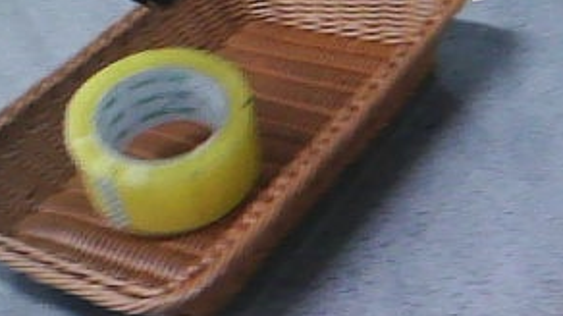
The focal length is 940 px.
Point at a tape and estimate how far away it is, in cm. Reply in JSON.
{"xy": [182, 193], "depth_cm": 57.4}
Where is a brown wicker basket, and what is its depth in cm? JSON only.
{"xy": [330, 29], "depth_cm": 73.0}
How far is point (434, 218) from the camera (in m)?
0.584
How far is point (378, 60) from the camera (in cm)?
69.2
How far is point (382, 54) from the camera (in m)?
0.696
